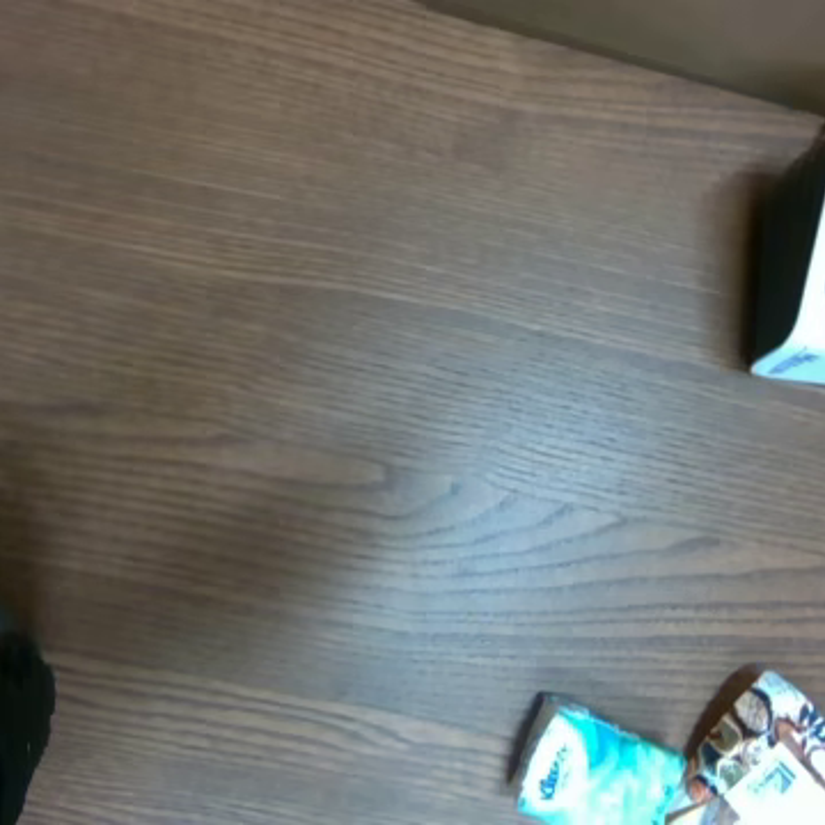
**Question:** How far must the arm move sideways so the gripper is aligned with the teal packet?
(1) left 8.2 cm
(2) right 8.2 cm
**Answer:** (2) right 8.2 cm

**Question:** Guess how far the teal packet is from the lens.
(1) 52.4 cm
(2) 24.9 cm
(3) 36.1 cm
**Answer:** (3) 36.1 cm

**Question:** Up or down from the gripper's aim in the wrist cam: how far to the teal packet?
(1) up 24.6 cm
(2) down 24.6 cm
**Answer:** (2) down 24.6 cm

